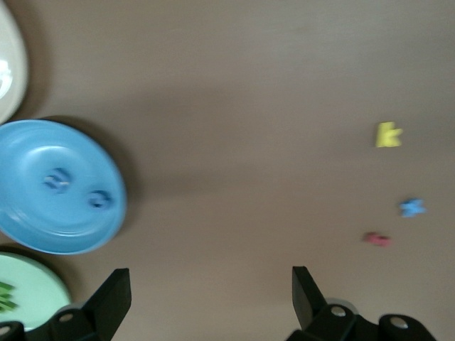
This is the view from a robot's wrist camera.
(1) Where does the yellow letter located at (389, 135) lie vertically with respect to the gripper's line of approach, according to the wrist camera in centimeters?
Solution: up 8 centimeters
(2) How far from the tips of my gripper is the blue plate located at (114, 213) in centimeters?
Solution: 27 centimeters
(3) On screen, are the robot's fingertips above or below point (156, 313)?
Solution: above
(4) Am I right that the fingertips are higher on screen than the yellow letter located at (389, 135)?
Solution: no
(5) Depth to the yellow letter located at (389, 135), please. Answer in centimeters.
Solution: 36 centimeters
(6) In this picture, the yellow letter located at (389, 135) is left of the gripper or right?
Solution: right
